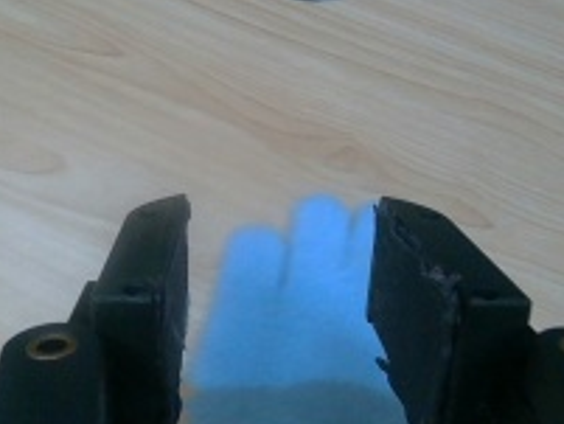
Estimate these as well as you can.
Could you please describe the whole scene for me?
Two black gripper jaws reach in from the bottom left and bottom right of the view. Between them is a blurry, light blue item that looks like the fingers of a glove, with a darker greyish area at the bottom. Behind it is a pale surface with a wood-grain pattern, and a small part of something dark shows at the top edge.
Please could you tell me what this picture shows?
It shows a light blue, glove-like item between two black gripper jaws, against a pale wood-grain surface.
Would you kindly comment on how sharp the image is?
The image is rather soft, and the blue item is noticeably blurry.
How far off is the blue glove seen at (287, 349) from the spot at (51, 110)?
Roughly 13.3cm
